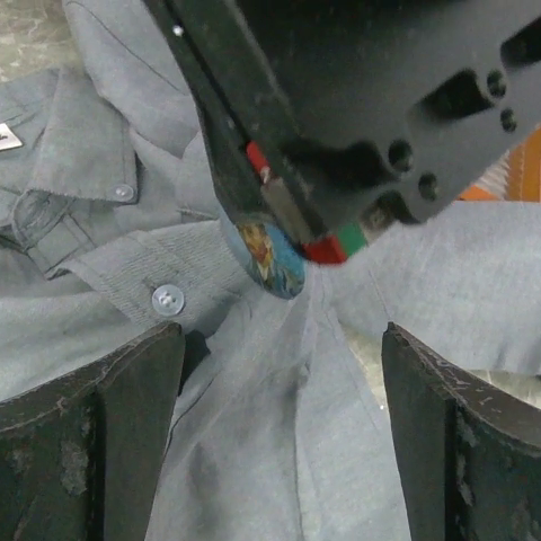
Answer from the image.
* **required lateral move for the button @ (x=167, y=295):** left
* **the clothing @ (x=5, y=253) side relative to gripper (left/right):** left
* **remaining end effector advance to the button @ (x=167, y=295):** 3 cm
